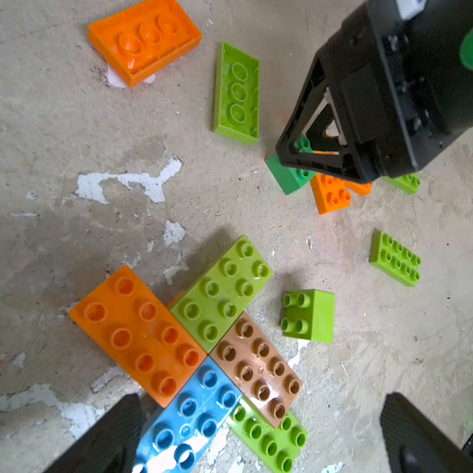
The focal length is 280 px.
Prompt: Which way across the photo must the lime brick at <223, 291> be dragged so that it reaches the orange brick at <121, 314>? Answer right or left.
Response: left

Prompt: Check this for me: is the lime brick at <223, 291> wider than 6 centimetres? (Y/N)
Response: N

